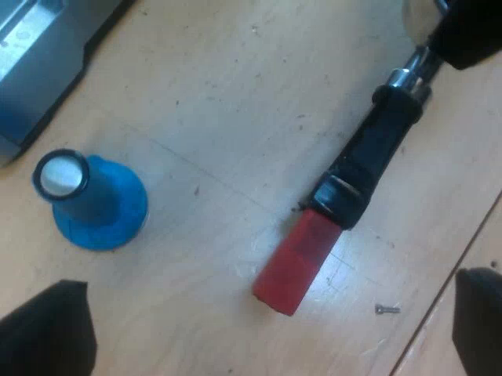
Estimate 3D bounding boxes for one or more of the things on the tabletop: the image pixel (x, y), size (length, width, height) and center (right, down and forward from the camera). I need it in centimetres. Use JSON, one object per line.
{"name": "blue knob", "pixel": [99, 204], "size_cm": [4.8, 4.2, 6.8], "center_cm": [-7.9, 0.6, 24.2]}

